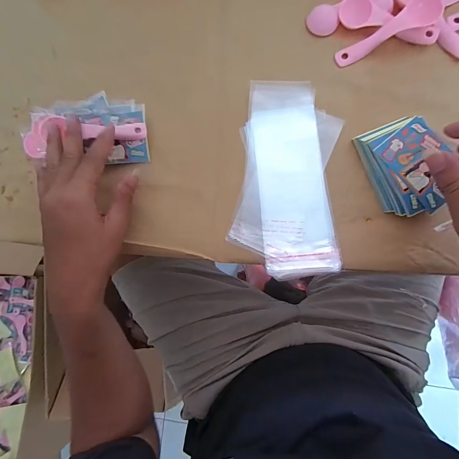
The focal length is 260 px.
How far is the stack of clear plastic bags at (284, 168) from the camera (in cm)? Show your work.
Opposite edges: (285, 81), (283, 279)
Actual size parallel to the image plane: about 22.7 cm
Apparent size = sqrt((285 - 283)^2 + (279 - 81)^2) = 198 px
Distance from the camera = focal length * actual size / apparent size = 260 * 22.7 / 198 = 29.8 cm
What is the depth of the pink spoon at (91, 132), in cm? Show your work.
Opposite edges: (23, 146), (144, 124)
Actual size parallel to the image plane: about 14.3 cm
Apparent size = sqrt((144 - 23)^2 + (146 - 124)^2) = 123 px
Distance from the camera = focal length * actual size / apparent size = 260 * 14.3 / 123 = 30.2 cm
